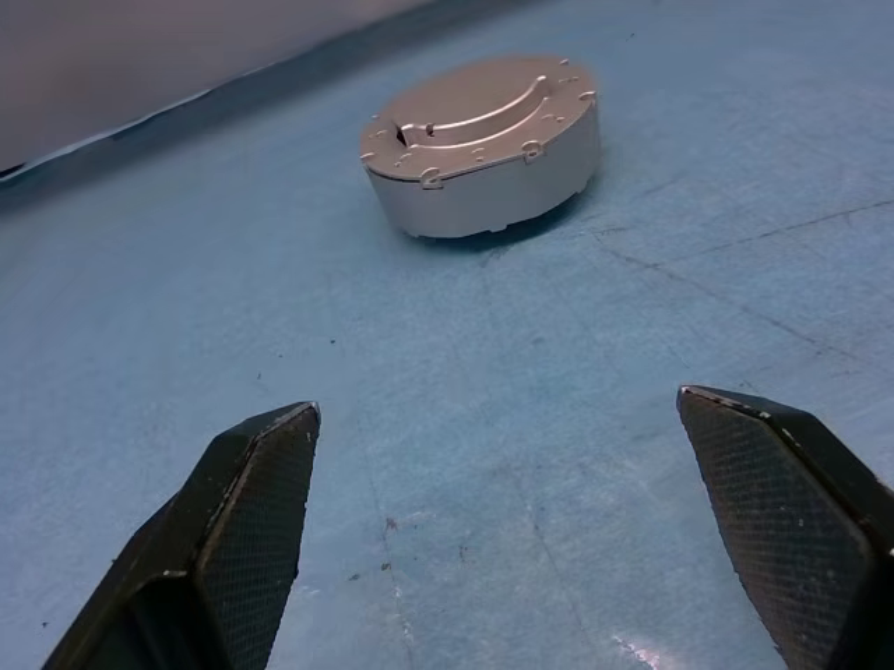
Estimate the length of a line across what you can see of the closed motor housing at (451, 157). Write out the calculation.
Physical size ≈ 9.2 cm
Edge pixels: (373, 185), (596, 107)
Apparent size = √((596 - 373)² + (185 - 107)²) = 236 px
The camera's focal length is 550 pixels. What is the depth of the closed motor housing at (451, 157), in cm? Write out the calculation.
Distance = focal length · physical size / apparent size = 550 · 9.2 / 236 = 21.4 cm
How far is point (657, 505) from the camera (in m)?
0.129
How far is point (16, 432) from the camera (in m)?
0.218
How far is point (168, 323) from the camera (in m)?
0.240
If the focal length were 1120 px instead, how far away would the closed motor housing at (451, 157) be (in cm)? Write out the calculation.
Distance = focal length · physical size / apparent size = 1120 · 9.2 / 236 = 43.7 cm
